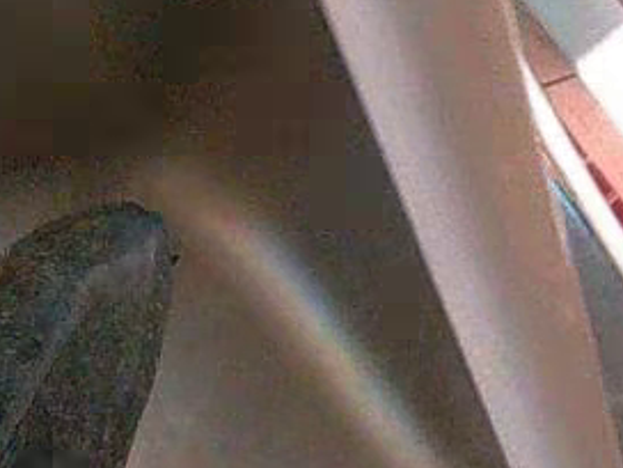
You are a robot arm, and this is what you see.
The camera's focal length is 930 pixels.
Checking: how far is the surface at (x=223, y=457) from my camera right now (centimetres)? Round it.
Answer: Maybe 37 centimetres.
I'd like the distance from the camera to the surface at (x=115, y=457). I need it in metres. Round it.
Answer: Maybe 0.09 metres.
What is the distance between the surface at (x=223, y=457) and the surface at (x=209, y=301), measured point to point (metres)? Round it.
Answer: About 0.07 metres apart.
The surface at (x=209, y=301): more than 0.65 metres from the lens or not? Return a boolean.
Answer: false
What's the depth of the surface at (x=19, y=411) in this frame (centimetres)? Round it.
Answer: 7 centimetres from the camera.
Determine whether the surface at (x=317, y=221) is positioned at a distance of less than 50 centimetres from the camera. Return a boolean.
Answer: true
